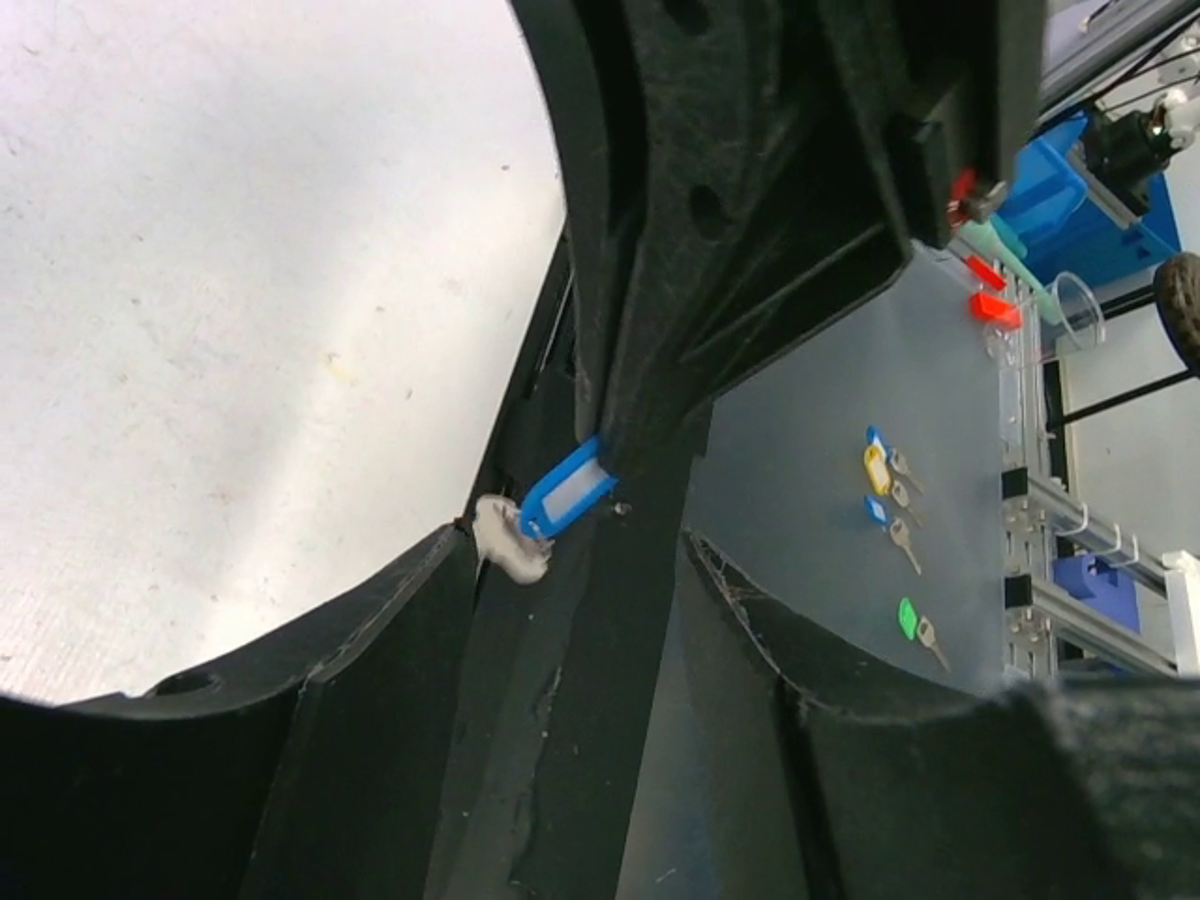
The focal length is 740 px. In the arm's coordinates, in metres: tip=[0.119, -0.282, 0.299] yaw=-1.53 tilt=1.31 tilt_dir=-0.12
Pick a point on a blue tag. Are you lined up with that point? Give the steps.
Blue tag: at (576, 482)
Where the gripper would land if lowered vertically: (309, 667)
Offset right in the picture: about 0.008 m
Offset up in the picture: about 0.019 m
Picture right, in the arm's axes = (cos(yaw), sin(yaw)) = (cos(-1.53), sin(-1.53)) = (0.041, -0.999)
Picture up, in the arm's axes = (-sin(yaw), cos(yaw)) = (0.999, 0.041)
Move = offset right * picture right + offset up * picture up = 0.008 * (0.041, -0.999) + 0.019 * (0.999, 0.041) = (0.019, -0.007) m
New position = tip + move = (0.119, -0.282) + (0.019, -0.007) = (0.138, -0.289) m
Distance to move = sqrt(0.019^2 + (-0.007)^2) = 0.02025 m
Lined up (within 0.02 m)? 0.02025 >= 0.02, so no
